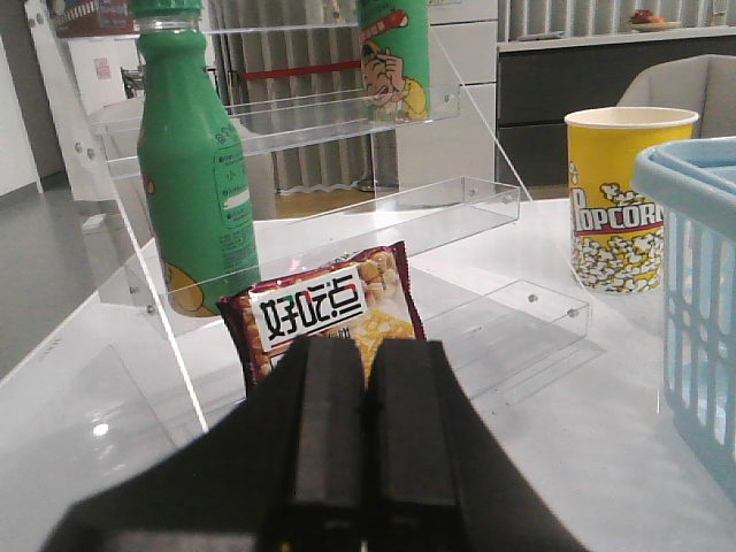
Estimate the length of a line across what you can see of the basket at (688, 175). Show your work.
Physical size ≈ 19.7 cm
Edge pixels: (684, 140), (684, 437)
Size in pixels = 437 − 140 = 297 px
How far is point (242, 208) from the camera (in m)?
0.375
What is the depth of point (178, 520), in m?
0.060
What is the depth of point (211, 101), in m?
0.354
